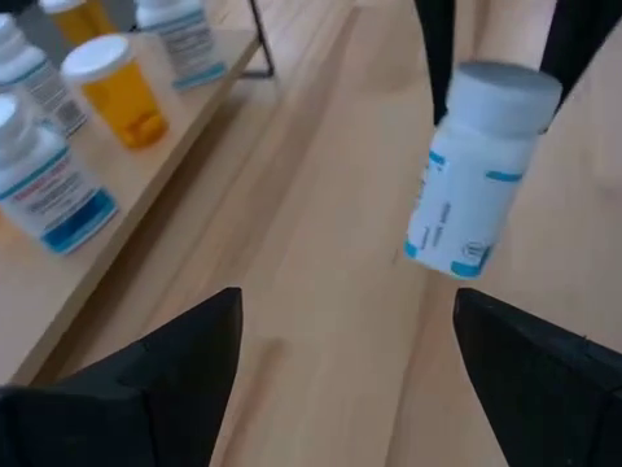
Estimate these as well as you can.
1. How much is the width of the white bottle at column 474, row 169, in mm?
about 37mm
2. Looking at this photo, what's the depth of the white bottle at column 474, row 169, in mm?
about 162mm
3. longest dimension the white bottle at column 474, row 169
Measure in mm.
about 91mm
